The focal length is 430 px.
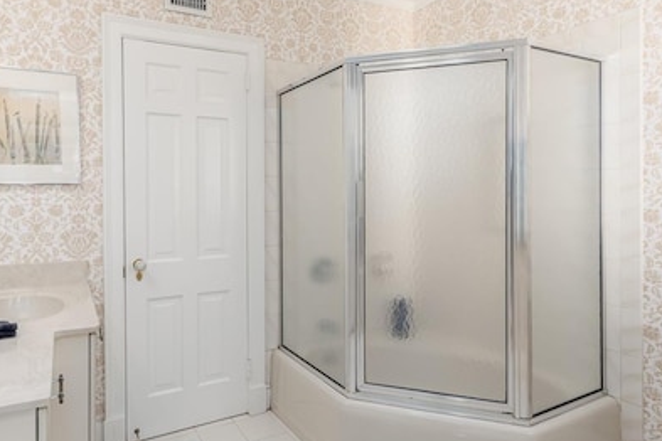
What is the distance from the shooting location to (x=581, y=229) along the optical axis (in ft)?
7.08

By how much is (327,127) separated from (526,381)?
1.39 metres

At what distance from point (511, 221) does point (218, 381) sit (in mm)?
1714

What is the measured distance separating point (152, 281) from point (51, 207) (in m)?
0.62

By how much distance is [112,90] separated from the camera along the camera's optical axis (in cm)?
196

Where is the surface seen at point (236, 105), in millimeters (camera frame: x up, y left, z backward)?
(655, 543, -2353)

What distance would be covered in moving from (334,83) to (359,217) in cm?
68

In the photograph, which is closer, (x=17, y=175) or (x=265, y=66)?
(x=17, y=175)

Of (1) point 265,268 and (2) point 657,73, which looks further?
(1) point 265,268

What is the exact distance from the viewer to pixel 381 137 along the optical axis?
2033 mm

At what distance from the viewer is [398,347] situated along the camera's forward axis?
2.08 m

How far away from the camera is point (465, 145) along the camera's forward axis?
1.96 m

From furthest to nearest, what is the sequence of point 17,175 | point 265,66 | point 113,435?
1. point 265,66
2. point 113,435
3. point 17,175

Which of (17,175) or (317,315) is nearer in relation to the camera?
(17,175)

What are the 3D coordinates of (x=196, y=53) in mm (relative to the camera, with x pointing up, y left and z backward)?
(910, 736, -2205)

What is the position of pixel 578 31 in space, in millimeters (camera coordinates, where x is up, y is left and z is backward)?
(912, -1150, -2217)

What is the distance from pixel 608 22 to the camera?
6.94 feet

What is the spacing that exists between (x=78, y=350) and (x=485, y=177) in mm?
1714

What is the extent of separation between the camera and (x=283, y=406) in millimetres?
2468

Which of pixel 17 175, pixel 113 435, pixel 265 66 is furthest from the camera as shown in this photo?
pixel 265 66

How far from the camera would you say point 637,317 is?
2138 mm

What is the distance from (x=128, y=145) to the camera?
204cm

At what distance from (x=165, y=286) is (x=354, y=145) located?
1.21 metres
